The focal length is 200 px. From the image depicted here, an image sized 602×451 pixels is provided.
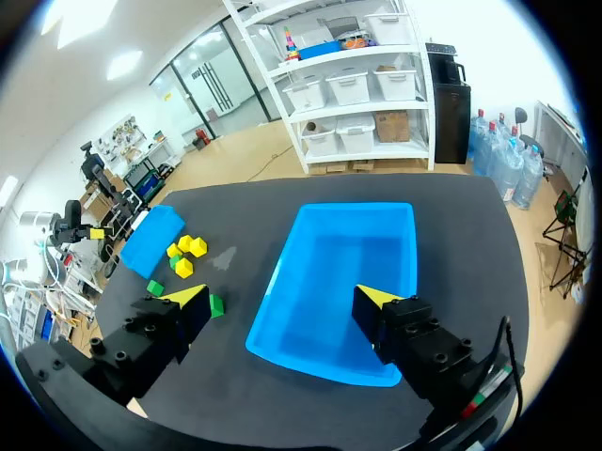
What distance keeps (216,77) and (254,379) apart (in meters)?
4.324

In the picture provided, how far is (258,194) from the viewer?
52.5 centimetres

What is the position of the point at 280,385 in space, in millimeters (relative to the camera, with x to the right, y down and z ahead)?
(-11, 227, 200)

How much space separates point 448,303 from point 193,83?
15.853ft

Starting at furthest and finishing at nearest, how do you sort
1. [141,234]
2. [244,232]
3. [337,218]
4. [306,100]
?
[306,100]
[141,234]
[244,232]
[337,218]

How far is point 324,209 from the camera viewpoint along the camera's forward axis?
29.5 cm

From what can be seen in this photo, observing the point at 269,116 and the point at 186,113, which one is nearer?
the point at 269,116

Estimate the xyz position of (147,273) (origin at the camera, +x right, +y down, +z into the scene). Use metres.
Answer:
(-0.400, 0.155, 0.443)

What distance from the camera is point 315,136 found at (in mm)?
1457

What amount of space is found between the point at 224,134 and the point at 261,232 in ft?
14.362

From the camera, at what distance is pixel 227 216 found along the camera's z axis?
1.674 ft

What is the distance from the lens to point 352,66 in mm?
1262

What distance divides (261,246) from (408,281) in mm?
281

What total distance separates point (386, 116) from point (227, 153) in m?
2.582

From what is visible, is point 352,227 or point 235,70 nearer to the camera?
point 352,227

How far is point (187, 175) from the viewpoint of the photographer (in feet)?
10.695

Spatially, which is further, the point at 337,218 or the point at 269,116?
the point at 269,116

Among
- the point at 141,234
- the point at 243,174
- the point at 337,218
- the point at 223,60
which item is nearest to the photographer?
the point at 337,218

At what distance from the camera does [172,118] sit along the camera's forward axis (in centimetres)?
408.7

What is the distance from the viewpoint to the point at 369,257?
0.923ft

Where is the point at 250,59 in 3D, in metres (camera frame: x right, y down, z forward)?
(-0.655, -2.751, 2.556)

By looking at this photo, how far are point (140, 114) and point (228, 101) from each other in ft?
8.327

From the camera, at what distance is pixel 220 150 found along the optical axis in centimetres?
337.5
